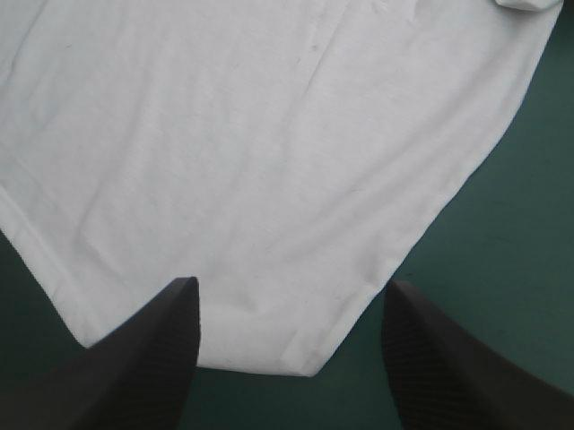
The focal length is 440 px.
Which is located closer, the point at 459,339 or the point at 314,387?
the point at 459,339

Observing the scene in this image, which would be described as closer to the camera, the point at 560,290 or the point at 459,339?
the point at 459,339

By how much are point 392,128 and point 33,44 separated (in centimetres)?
33.8

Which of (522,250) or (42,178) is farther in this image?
(42,178)

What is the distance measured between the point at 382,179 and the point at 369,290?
71mm

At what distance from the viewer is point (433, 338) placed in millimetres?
88

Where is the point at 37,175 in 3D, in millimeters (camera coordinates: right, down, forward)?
(-201, -16, 362)

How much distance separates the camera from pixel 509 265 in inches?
10.42

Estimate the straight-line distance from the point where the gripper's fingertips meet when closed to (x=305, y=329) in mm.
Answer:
170

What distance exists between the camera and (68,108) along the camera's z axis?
14.72 inches

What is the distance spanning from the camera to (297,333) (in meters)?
0.284

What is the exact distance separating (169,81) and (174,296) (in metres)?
0.282

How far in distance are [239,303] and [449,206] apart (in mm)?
149

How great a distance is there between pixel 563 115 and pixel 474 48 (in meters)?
0.069

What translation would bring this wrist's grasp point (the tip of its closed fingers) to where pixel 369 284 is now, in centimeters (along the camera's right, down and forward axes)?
(5.1, 2.5, 15.7)

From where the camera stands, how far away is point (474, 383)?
0.073 meters

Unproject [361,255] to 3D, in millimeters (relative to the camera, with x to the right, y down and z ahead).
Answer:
(49, 39, 283)

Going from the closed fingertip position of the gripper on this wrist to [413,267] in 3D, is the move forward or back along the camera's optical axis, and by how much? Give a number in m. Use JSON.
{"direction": "forward", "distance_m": 0.154}

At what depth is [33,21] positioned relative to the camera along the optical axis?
0.430 m

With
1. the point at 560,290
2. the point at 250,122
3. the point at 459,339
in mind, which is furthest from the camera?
the point at 250,122

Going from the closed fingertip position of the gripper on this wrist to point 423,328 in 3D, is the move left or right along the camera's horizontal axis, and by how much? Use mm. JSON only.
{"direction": "right", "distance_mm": 27}

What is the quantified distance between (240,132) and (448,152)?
141 millimetres

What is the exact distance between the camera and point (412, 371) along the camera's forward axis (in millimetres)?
98

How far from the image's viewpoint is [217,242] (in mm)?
306

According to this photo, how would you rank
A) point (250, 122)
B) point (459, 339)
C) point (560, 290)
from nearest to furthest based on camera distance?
point (459, 339) < point (560, 290) < point (250, 122)

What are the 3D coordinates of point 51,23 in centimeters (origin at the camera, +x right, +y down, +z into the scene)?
(-21.6, -15.7, 41.1)

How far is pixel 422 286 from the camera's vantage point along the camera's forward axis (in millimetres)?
273
